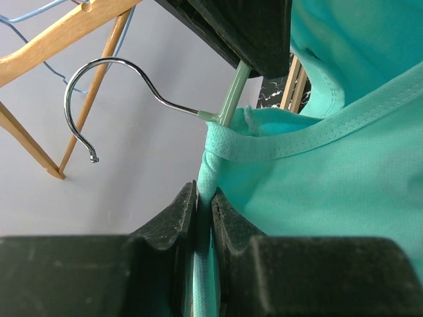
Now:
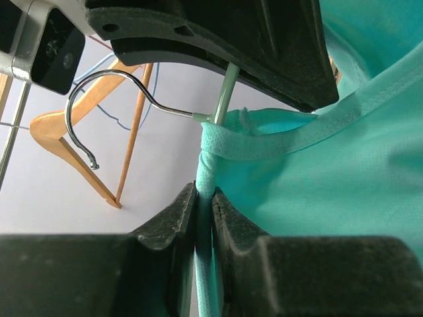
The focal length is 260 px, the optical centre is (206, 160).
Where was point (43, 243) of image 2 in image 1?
on the gripper
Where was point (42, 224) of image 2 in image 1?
out of view
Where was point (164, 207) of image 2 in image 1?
[115, 180]
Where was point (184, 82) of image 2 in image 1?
[145, 44]
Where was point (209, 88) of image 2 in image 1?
[173, 55]
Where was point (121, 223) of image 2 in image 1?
[65, 196]
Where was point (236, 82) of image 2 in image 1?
[202, 53]
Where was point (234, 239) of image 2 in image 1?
on the gripper
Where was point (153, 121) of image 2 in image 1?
[109, 84]
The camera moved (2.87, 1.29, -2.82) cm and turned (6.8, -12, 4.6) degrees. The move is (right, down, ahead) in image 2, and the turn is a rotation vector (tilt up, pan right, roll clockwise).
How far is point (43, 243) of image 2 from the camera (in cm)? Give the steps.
In image 1: it moves with the camera, so can't triangulate
Depth ≈ 3.4 cm
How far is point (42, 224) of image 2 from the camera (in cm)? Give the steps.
In image 1: out of view, so can't triangulate
Depth ≈ 57.1 cm
